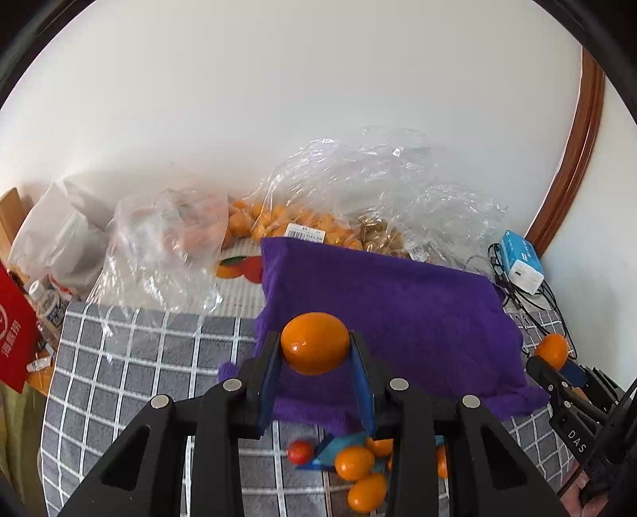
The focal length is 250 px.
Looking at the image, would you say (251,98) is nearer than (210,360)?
No

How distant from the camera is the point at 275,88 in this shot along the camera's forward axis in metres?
0.29

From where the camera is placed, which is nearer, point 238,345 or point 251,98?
point 238,345

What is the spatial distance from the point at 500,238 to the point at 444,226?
27.0 centimetres

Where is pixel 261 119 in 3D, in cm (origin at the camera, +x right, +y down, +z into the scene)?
(-8.3, -24.3, 31.9)

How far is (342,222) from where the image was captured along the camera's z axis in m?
0.37

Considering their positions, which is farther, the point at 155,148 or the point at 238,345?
the point at 155,148

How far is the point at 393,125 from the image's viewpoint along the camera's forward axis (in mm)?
331

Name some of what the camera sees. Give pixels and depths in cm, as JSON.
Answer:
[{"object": "smooth oval kumquat", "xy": [315, 343], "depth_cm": 10.2}, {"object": "grey checked cloth", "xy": [131, 358], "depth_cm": 20.2}, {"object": "purple towel", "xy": [382, 302], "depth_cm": 30.9}, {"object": "white wall", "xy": [279, 100], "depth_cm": 30.0}]

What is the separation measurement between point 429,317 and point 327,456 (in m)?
0.22

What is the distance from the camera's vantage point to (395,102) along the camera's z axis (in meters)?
0.30

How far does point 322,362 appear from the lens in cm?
10.2

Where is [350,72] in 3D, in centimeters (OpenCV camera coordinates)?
(5.5, -30.7, 27.2)

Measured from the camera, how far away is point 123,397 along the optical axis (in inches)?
6.72

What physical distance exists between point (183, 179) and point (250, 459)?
433 millimetres

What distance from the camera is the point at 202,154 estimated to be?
1.138ft

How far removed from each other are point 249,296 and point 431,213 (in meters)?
0.32

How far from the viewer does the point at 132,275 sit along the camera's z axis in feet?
0.79
